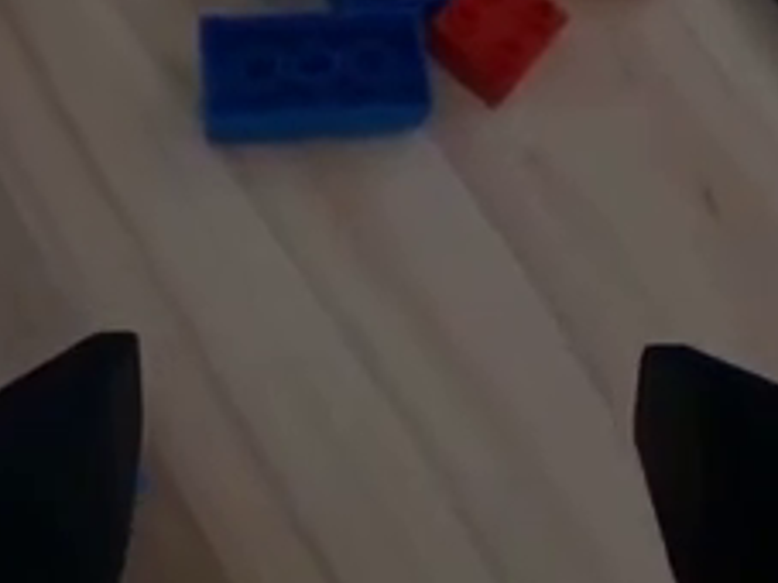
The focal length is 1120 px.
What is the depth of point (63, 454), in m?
0.081
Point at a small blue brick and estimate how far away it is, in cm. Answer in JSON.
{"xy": [313, 77], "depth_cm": 31.6}
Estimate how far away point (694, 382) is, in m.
0.095
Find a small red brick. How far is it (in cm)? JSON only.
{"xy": [498, 29], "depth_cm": 33.1}
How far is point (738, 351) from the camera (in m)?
0.333
